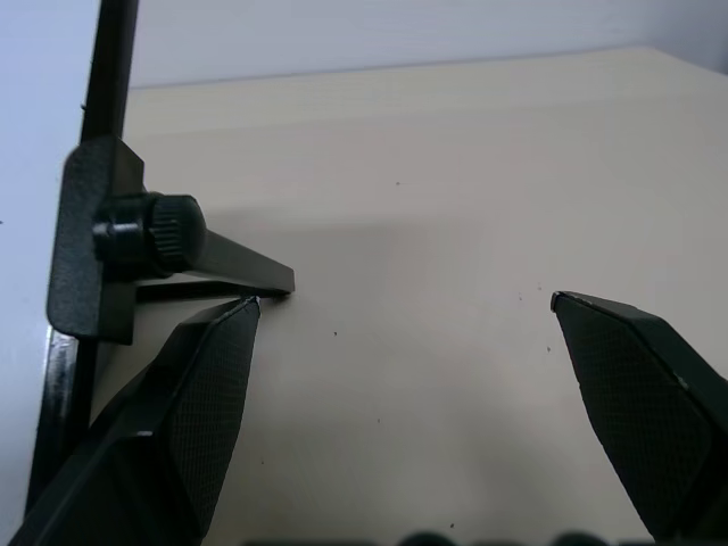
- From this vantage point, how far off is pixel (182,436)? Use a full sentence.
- The range from the camera to pixel (182,436) is 6.3 cm.
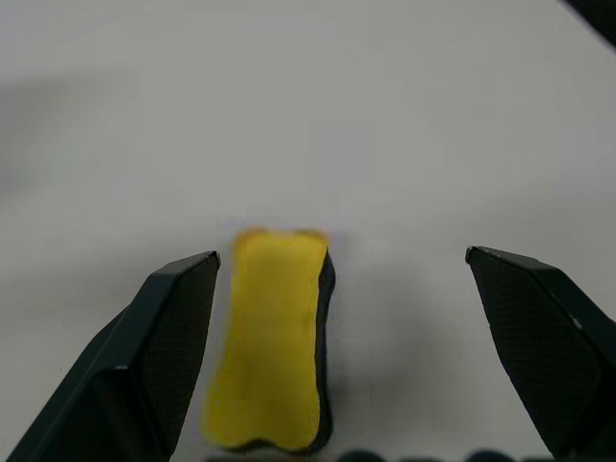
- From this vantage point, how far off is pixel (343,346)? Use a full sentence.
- The range from the camera to pixel (343,346) is 13.9 cm.
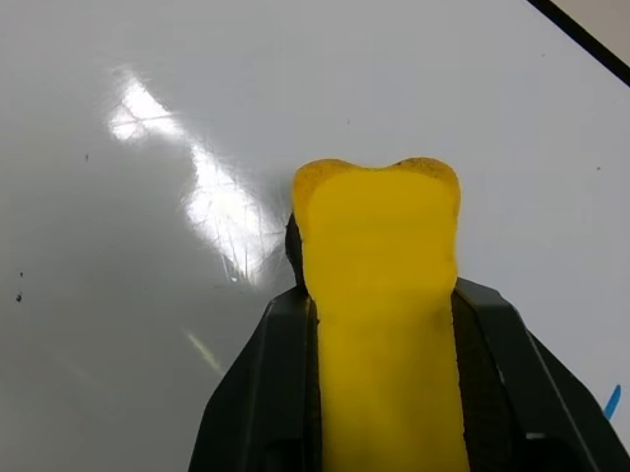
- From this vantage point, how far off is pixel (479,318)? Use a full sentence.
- The range from the camera to pixel (479,318) is 7.6 cm.
